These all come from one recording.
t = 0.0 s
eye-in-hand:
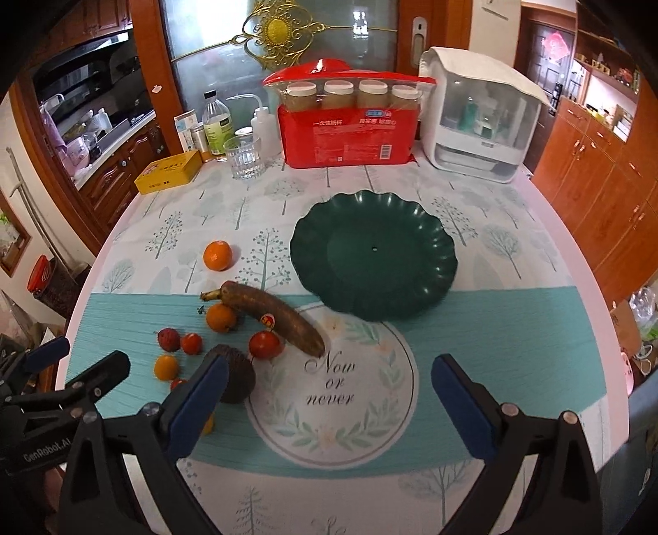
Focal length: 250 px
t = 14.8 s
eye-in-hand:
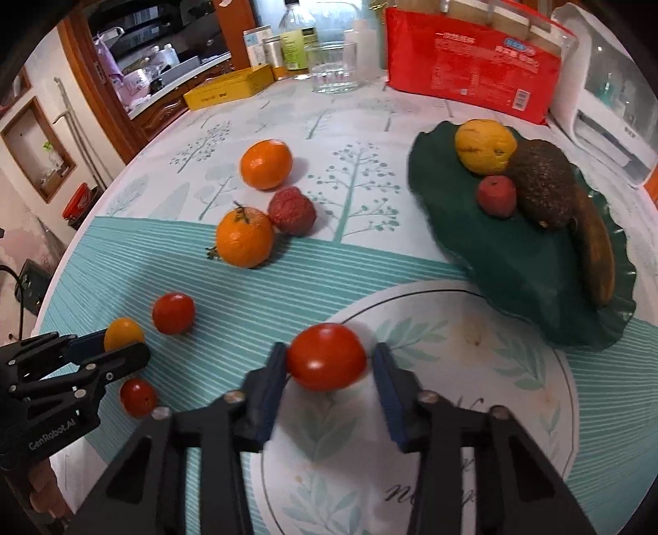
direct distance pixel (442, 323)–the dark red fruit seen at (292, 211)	11 cm.
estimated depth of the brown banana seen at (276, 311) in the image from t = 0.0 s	28 cm.
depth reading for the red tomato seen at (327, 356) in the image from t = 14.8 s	11 cm.
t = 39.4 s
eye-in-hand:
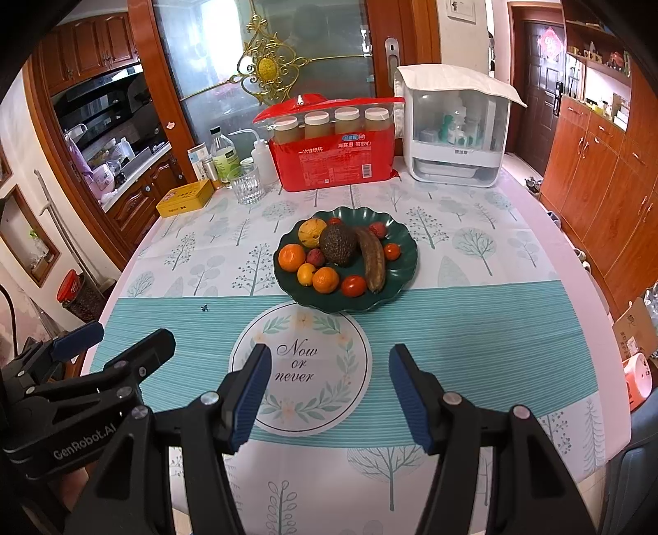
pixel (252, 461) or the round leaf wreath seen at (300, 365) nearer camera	Pixel (252, 461).
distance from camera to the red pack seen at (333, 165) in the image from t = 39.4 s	54 cm.
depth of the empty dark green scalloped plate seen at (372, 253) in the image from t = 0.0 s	36 cm.
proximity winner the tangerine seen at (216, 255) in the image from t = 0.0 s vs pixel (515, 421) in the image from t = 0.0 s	Pixel (515, 421) in the image from t = 0.0 s.
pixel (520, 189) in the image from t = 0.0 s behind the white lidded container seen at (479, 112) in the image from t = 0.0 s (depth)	12 cm.
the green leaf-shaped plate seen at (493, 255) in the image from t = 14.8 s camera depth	14 cm.
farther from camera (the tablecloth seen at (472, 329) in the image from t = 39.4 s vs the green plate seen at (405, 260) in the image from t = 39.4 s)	The green plate.
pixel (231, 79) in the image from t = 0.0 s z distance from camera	48 cm.
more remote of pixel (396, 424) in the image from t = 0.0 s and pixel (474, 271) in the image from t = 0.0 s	Pixel (474, 271) in the image from t = 0.0 s.
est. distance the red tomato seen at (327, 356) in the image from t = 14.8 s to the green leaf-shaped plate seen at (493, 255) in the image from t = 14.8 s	12 cm.
